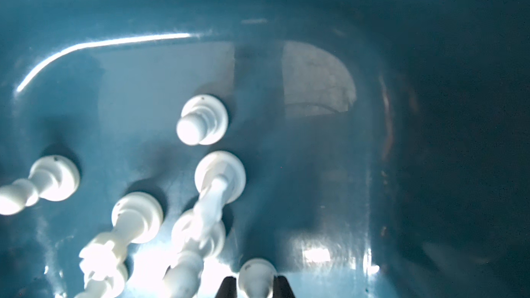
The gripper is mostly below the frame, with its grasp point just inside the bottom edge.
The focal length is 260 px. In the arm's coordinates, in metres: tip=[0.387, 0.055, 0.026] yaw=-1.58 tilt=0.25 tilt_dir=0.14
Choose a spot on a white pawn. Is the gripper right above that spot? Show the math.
White pawn: pixel (53, 181)
Spot straight below the gripper: (251, 290)
Error right in the picture: about -0.069 m
Error up in the picture: about 0.037 m
Picture right, in the arm's axes = (cos(yaw), sin(yaw)) = (cos(-1.58), sin(-1.58)) = (-0.009, -1.000)
Picture up, in the arm's axes = (-sin(yaw), cos(yaw)) = (1.000, -0.009)
Move = error right * picture right + error up * picture up = -0.069 * (-0.009, -1.000) + 0.037 * (1.000, -0.009) = (0.038, 0.069) m
New position = tip + move = (0.387, 0.055) + (0.038, 0.069) = (0.425, 0.124) m
Length of the move = sqrt(0.038^2 + 0.069^2) = 0.079 m
Lined up (within 0.02 m)? 0.079 >= 0.02, so no
